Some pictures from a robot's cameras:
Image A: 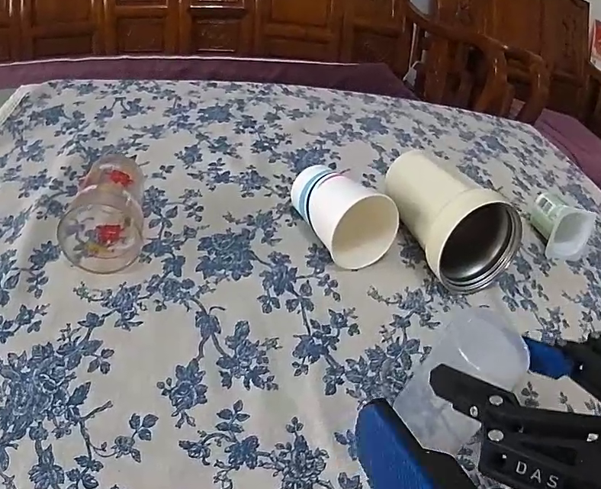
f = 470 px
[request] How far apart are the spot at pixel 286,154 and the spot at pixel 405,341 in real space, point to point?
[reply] 29.3 centimetres.
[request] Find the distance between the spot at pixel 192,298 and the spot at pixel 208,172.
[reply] 19.3 centimetres.
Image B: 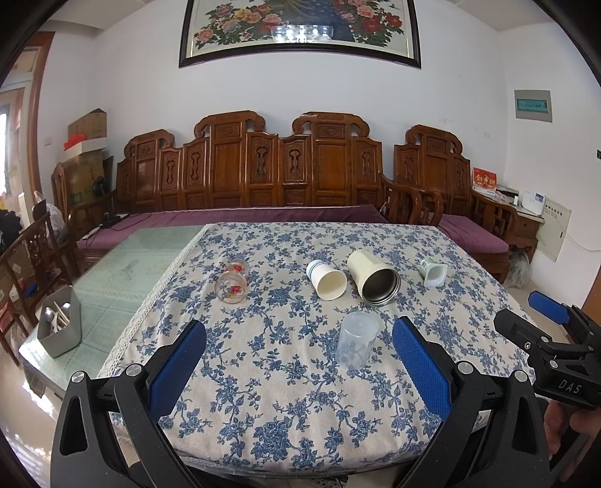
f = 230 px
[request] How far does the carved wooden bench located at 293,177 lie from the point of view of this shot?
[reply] 146.8 centimetres.
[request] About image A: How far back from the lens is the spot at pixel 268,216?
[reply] 44.6 centimetres.
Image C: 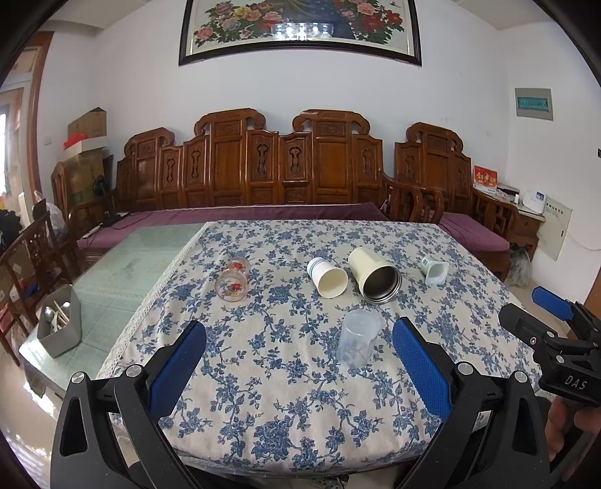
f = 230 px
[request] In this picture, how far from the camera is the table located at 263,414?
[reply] 25.9 centimetres.
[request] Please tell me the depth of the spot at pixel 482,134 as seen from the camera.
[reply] 129.0 centimetres.
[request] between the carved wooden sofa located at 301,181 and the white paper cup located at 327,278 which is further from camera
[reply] The carved wooden sofa.
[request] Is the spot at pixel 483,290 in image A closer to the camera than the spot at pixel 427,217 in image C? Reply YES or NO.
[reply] YES.
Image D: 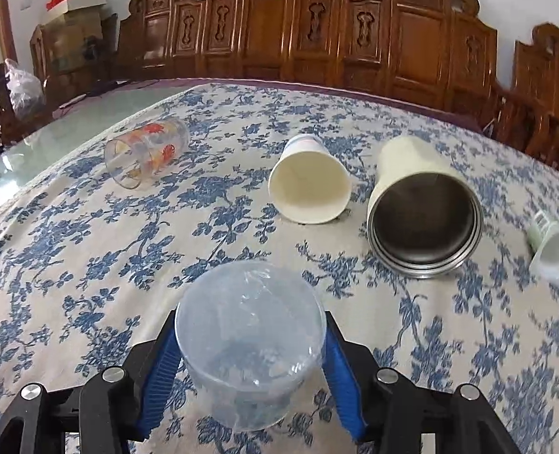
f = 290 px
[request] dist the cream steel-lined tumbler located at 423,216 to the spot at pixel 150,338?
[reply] 23.4 centimetres.
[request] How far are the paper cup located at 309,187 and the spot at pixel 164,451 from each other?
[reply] 22.7 centimetres.
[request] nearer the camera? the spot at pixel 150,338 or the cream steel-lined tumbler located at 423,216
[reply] The spot at pixel 150,338.
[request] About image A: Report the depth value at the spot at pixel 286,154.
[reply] 55.9 centimetres.
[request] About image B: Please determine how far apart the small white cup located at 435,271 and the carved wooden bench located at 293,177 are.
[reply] 117.0 centimetres.
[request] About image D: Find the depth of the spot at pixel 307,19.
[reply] 108.5 centimetres.
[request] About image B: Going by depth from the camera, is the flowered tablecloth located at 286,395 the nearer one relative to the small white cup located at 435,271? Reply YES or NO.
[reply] YES.
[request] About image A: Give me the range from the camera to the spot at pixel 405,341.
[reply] 34.9 centimetres.
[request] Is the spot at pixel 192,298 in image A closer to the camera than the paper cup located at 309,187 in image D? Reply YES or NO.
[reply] NO.
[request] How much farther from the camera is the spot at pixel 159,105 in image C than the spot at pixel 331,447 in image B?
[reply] 105.8 centimetres.
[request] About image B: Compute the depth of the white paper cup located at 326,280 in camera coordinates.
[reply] 47.3 centimetres.
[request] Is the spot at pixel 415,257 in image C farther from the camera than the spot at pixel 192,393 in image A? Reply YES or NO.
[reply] YES.
